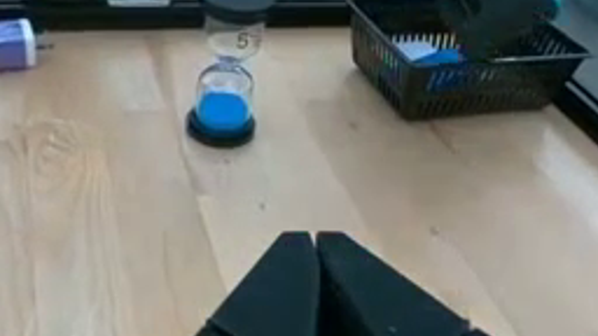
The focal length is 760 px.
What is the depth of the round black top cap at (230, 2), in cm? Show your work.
Real size ≈ 4.1 cm
Edge pixels: (202, 2), (272, 2)
Size in pixels = 272 - 202 = 70 px
Depth = focal length × real size / size in pixels = 760 × 4.1 / 70 = 44.5 cm
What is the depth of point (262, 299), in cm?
8.1
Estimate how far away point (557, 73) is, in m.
0.553
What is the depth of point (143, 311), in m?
0.368
